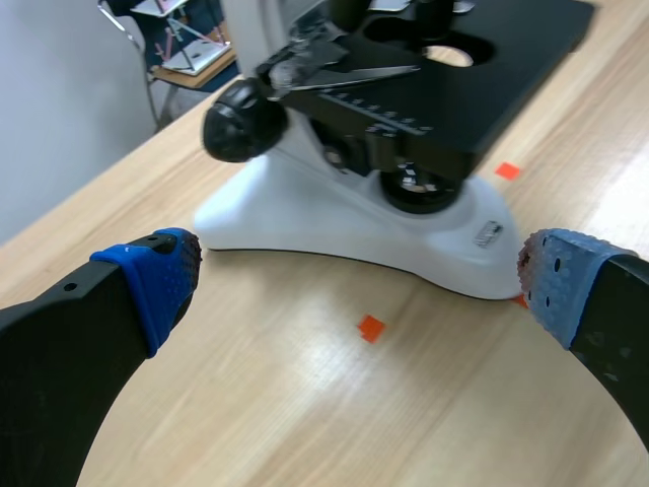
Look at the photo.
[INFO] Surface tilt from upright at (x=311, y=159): 10 degrees
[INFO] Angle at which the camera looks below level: 54 degrees
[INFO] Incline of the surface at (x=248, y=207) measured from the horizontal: 26 degrees
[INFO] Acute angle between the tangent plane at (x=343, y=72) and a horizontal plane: 1 degree
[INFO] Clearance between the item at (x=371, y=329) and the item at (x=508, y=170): 7.7 inches
